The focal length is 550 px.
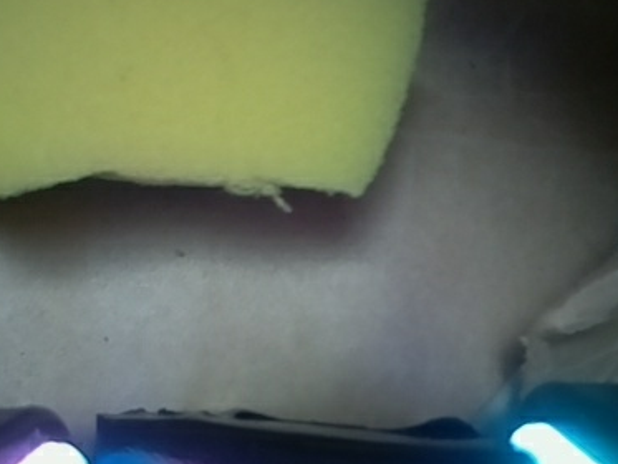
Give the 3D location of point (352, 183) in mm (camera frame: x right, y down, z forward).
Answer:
(5, -5, 61)

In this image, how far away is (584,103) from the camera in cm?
8.9

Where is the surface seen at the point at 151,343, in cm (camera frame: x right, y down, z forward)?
(-2.3, 1.7, 8.0)

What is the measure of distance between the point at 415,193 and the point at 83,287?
0.053 metres

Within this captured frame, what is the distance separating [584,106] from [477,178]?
0.068 ft

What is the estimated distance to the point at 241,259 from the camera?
0.273 feet

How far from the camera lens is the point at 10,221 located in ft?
0.266

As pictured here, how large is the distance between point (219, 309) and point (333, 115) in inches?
1.44

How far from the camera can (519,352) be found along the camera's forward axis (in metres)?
0.083

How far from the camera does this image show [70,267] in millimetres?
81

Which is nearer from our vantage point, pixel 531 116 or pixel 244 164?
pixel 244 164

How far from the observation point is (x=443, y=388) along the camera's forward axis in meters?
0.081

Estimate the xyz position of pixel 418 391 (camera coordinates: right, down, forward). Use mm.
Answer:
(16, 24, 81)

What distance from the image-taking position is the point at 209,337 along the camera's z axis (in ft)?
0.265

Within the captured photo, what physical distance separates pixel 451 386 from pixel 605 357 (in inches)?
0.92

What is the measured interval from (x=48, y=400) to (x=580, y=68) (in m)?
0.097

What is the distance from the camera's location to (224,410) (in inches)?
3.11

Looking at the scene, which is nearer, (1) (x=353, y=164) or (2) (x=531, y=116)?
(1) (x=353, y=164)

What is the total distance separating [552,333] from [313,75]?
5.2 cm

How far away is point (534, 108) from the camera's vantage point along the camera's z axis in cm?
8.9

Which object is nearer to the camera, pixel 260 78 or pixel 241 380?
pixel 260 78
